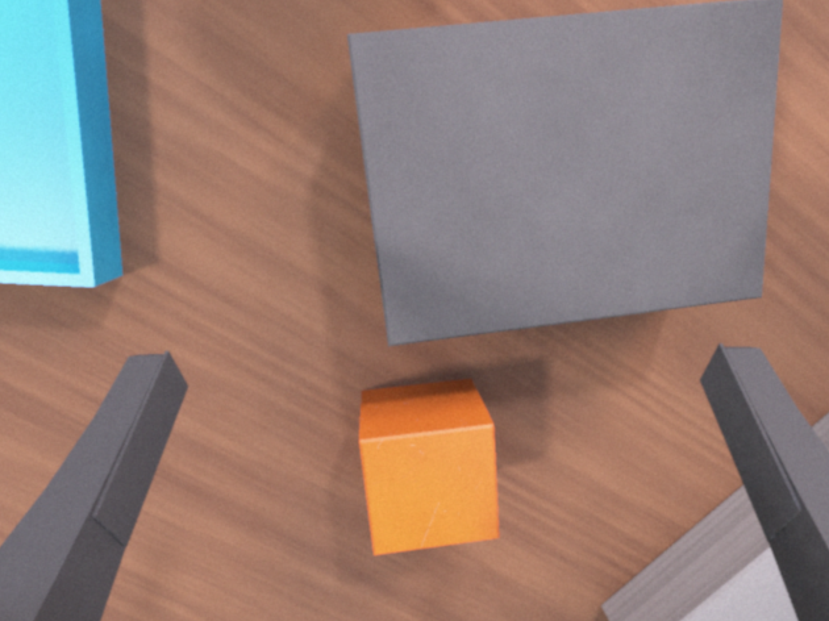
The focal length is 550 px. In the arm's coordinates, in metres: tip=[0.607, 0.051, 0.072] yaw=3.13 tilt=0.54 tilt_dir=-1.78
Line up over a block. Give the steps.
Block: pixel (734, 578)
Spot straight below the gripper: (417, 297)
Error right in the picture ≈ 0.139 m
Error up in the picture ≈ -0.135 m
Picture right, in the arm's axes = (cos(yaw), sin(yaw)) = (cos(3.13), sin(3.13)) = (-1.000, 0.012)
Picture up, in the arm's axes = (-sin(yaw), cos(yaw)) = (-0.012, -1.000)
Move = error right × picture right + error up × picture up = 0.139 × (-1.000, 0.012) + (-0.135) × (-0.012, -1.000) = (-0.137, 0.137) m
Target = tip + move = (0.607, 0.051) + (-0.137, 0.137) = (0.470, 0.188) m
Distance to move = √((-0.137)² + 0.137²) = 0.194 m
Lined up to begin with (within 0.02 m)? 0.194 ≥ 0.02, so no
